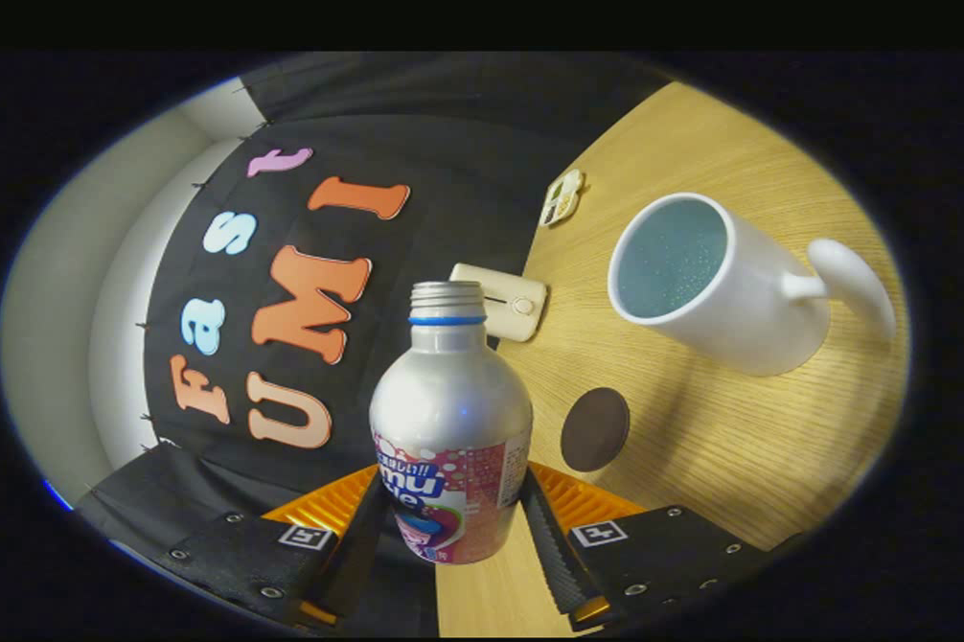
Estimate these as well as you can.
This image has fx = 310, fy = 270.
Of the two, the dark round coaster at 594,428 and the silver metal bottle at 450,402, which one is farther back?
The dark round coaster is the farther one.

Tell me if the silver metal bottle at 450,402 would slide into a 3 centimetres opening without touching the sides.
no

